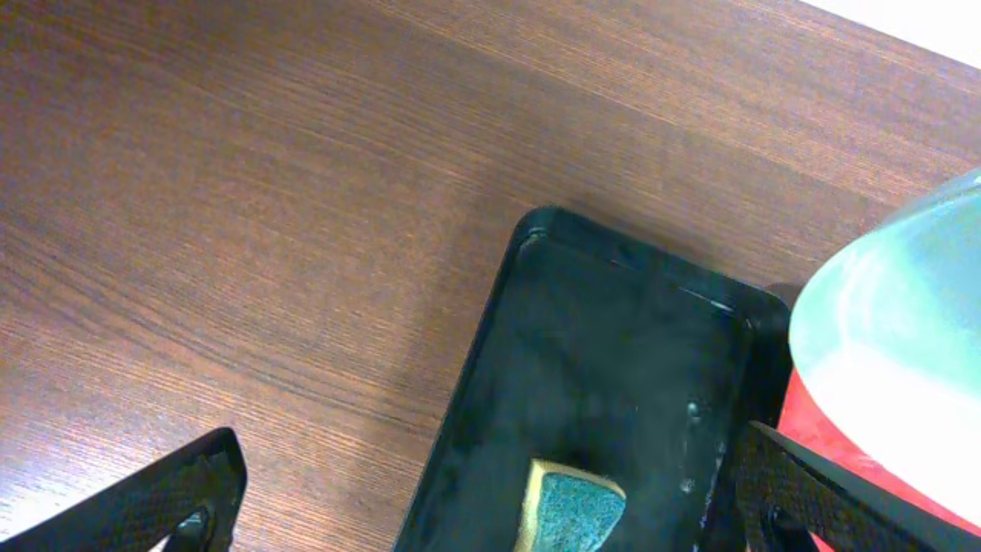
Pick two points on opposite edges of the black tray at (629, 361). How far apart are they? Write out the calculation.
Real size ≈ 18.1 cm
Edges: (462, 373), (721, 471)
Size in the image = √((721 − 462)² + (471 − 373)²) = 277 px
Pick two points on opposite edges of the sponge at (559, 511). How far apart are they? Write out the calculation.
Real size ≈ 5.4 cm
Edges: (523, 504), (616, 522)
Size in the image = √((616 − 523)² + (522 − 504)²) = 95 px
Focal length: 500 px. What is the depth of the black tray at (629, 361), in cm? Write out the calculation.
Distance = focal length × real size / size in the image = 500 × 18.1 / 277 = 32.7 cm
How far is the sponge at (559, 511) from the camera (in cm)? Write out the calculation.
Distance = focal length × real size / size in the image = 500 × 5.4 / 95 = 28.4 cm
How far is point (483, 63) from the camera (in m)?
0.36
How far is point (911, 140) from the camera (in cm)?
39.0
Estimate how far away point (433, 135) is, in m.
0.35
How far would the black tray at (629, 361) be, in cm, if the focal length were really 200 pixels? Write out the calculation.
Distance = focal length × real size / size in the image = 200 × 18.1 / 277 = 13.1 cm
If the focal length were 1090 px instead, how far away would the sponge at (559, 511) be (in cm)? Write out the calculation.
Distance = focal length × real size / size in the image = 1090 × 5.4 / 95 = 62.0 cm
